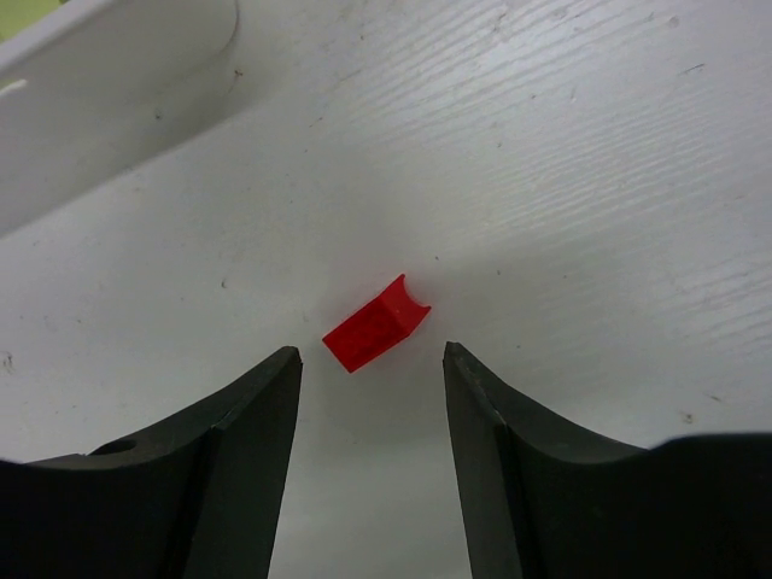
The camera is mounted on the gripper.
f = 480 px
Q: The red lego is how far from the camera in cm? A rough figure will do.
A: 16 cm.
